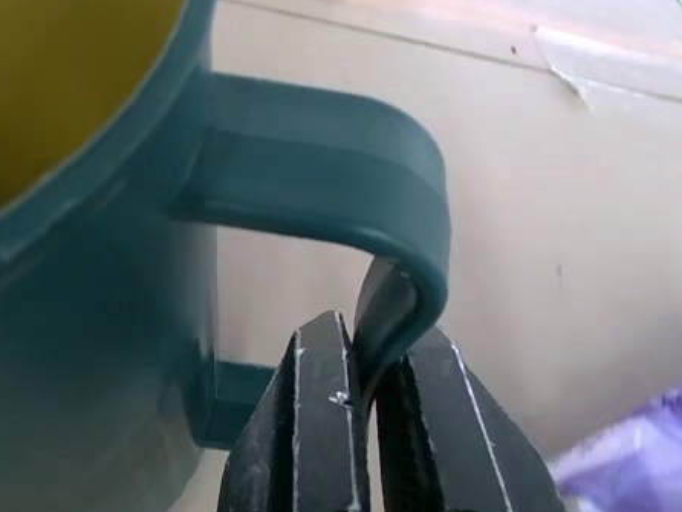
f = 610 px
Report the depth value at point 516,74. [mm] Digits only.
267
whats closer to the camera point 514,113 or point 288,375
point 288,375
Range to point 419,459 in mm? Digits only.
64
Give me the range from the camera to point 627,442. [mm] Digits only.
137
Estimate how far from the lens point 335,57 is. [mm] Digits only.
235
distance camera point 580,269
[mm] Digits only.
203
